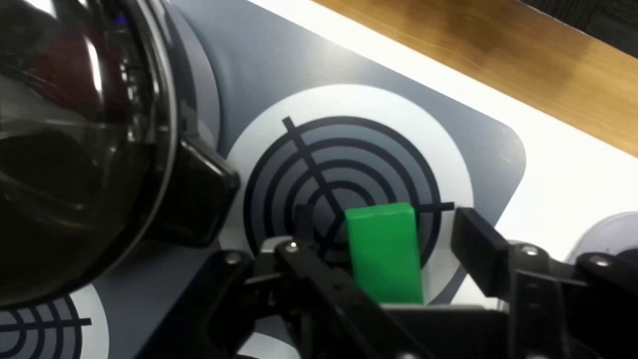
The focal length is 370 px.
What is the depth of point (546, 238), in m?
0.167
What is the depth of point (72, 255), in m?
0.108
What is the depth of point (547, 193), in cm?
16.4
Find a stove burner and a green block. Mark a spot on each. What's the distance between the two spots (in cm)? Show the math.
Stove burner: at (342, 163), depth ≈ 16.6 cm
Green block: at (382, 225), depth ≈ 15.6 cm
Gap in the image plane ≈ 3.1 cm
Depth gap = 16.6 - 15.6 = 1.0 cm
Total distance = √(gap in the image plane² + depth gap²) = √(3.1² + 1.0²) = 3.3 cm
